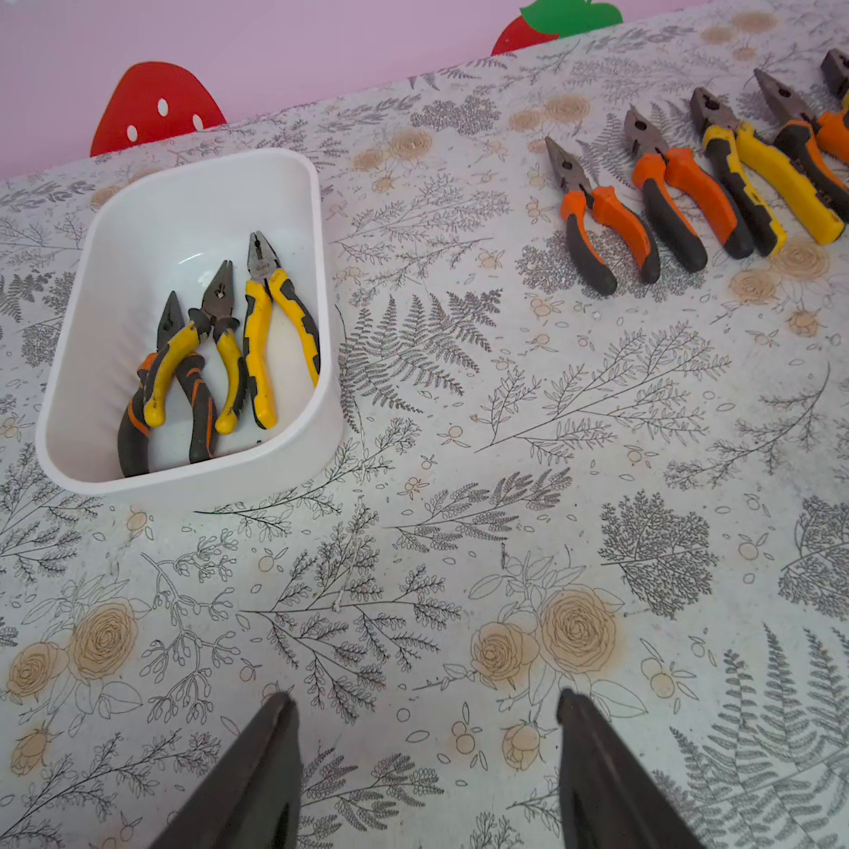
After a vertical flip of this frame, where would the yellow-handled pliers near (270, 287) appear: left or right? left
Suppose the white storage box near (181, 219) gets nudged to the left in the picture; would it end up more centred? no
